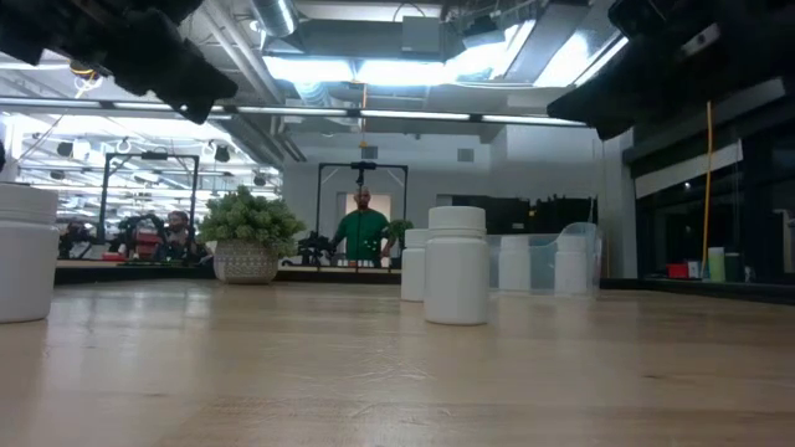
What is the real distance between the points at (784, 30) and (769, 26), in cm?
1.1
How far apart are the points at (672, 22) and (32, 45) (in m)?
0.543
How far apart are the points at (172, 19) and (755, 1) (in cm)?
49.7
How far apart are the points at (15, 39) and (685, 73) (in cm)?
55.5
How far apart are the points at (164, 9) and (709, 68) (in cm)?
43.4
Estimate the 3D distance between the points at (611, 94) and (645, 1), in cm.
7.8
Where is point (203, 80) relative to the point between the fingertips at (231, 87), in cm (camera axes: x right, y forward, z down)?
-2.0, -0.8, -0.3
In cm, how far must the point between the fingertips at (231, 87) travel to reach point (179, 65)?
4.2
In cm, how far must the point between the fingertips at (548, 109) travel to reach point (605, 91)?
4.4
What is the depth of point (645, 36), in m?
0.345
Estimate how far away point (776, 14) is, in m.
0.310
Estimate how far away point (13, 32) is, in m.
0.349
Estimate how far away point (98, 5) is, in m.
0.326
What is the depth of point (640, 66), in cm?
30.8
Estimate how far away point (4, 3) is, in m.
0.331
